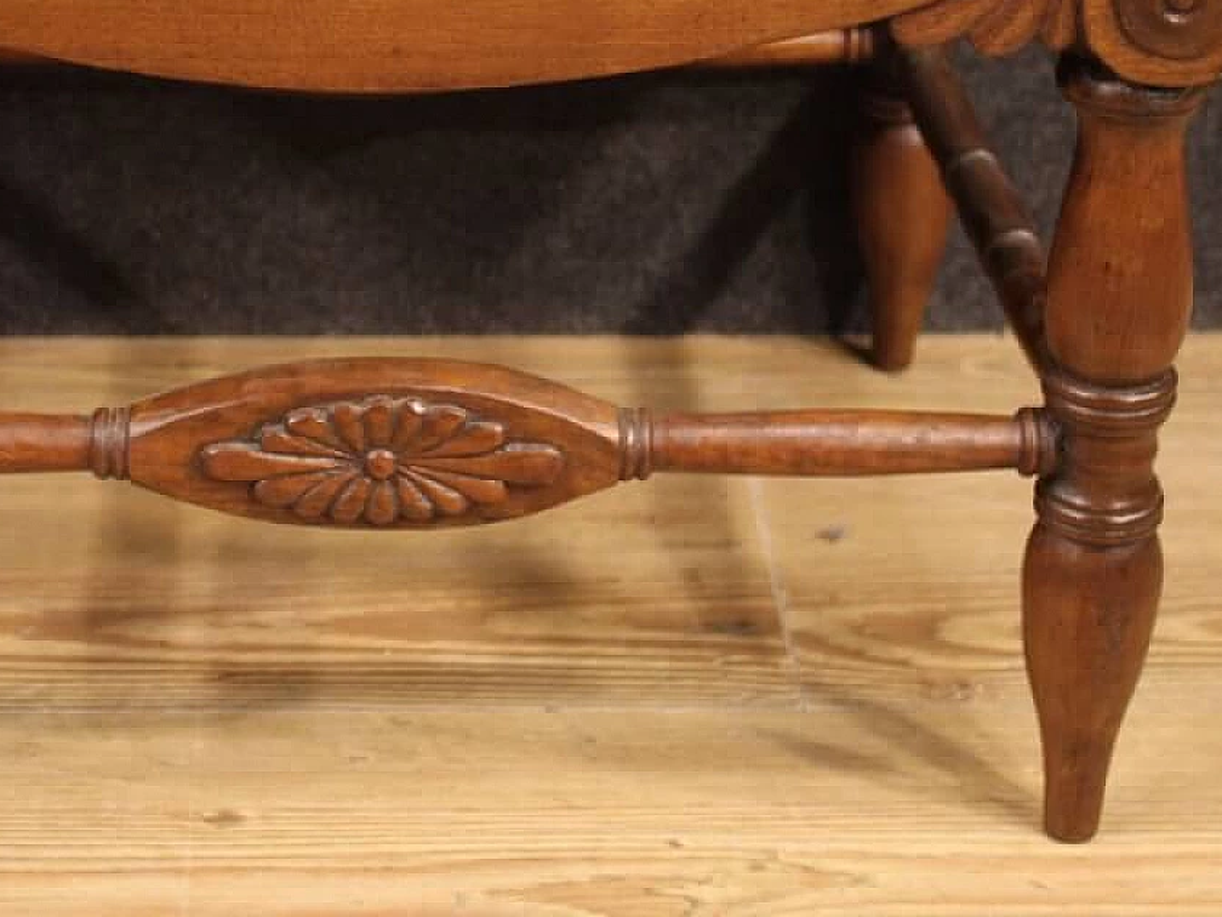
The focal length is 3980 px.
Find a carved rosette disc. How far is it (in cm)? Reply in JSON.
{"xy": [383, 462], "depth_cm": 127.4}
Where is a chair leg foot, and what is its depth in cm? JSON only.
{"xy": [1107, 428], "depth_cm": 128.6}
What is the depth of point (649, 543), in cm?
152.6
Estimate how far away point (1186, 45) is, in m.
1.237
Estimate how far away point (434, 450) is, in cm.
127.3
